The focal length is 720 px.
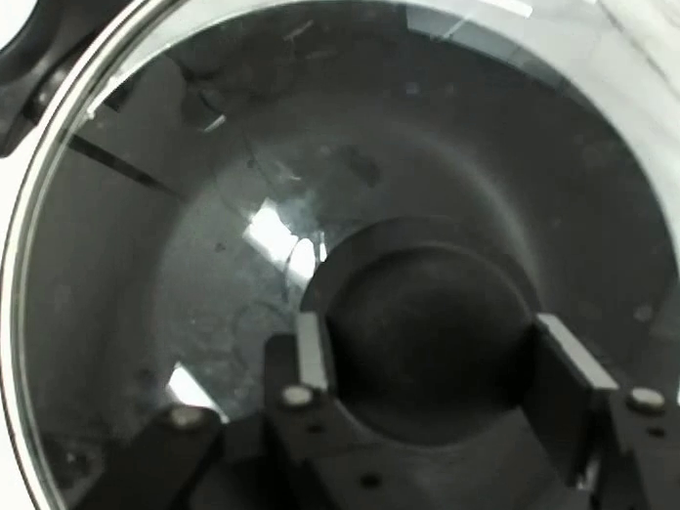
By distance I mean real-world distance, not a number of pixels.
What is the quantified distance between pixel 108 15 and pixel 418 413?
196 millimetres

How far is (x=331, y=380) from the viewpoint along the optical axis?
13.5 centimetres

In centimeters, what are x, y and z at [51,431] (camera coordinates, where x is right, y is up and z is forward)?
(-8.8, -5.4, 21.1)

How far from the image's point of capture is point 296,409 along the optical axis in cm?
12.1

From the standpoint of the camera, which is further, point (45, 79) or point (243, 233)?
point (45, 79)

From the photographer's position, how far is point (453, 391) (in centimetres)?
15.7

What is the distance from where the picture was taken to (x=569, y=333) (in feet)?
0.522

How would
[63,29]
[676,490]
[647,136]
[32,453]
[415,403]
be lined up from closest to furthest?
[676,490] < [415,403] < [32,453] < [63,29] < [647,136]

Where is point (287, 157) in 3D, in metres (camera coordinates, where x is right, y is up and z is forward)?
(-0.016, 0.030, 0.221)

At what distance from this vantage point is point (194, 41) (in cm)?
21.4

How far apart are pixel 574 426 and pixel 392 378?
0.038 m

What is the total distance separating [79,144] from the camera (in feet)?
0.700

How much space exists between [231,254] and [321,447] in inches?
4.76

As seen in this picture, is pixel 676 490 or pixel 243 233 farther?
pixel 243 233

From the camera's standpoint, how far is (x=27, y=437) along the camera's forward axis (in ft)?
0.680

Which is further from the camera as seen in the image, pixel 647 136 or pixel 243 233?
pixel 647 136

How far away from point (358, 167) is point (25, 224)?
0.102m

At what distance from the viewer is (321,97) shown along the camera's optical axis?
0.221m

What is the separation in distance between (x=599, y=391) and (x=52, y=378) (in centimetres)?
15.7

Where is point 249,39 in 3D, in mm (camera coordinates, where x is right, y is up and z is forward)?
(-27, 64, 215)

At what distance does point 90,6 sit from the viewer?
0.262 m

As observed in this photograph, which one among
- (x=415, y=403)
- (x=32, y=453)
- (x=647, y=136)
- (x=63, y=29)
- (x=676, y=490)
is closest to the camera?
(x=676, y=490)

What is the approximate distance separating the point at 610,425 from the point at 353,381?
54mm
